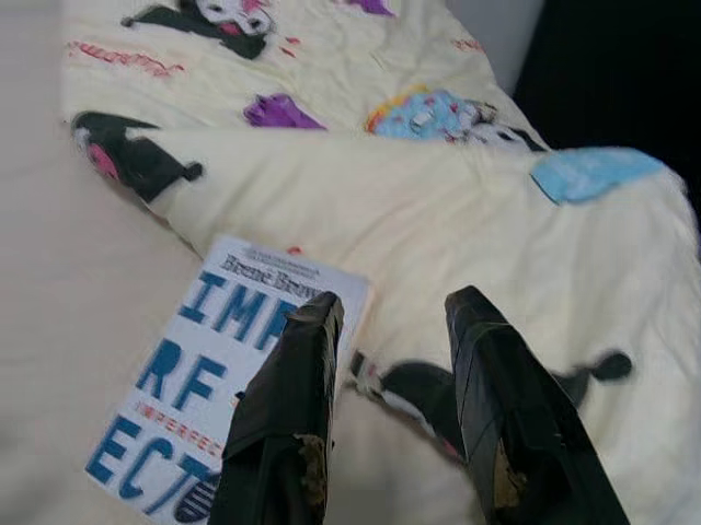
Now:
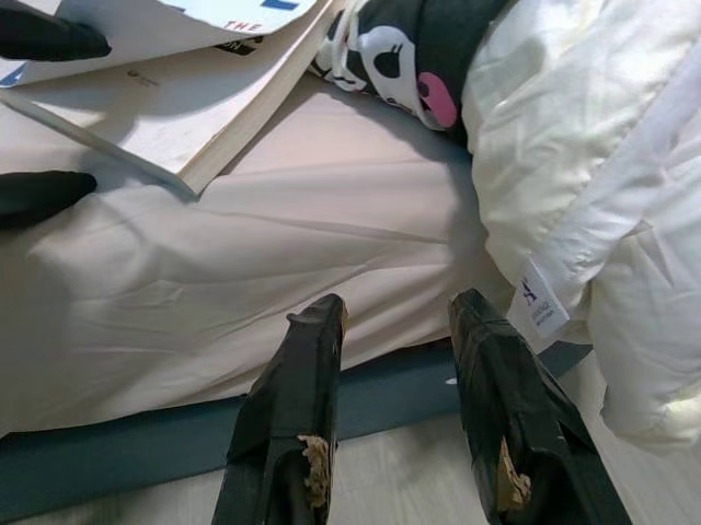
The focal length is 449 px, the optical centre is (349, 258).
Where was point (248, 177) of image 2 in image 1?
out of view
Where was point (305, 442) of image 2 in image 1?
on the gripper
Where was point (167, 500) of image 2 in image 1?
out of view
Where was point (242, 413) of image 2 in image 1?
on the gripper
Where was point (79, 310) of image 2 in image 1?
out of view
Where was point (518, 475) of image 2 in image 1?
on the gripper
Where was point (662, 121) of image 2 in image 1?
out of view
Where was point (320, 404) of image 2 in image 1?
on the gripper
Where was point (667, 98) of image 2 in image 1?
out of view
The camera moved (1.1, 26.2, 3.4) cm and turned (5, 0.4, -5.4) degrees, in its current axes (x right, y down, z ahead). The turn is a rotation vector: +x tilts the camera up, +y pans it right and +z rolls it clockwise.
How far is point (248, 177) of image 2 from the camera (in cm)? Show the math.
Same point in image 1: out of view, so can't triangulate
Depth by eye: about 25.6 cm
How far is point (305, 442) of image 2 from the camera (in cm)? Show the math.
Same point in image 1: it moves with the camera, so can't triangulate
Depth by eye: about 6.3 cm
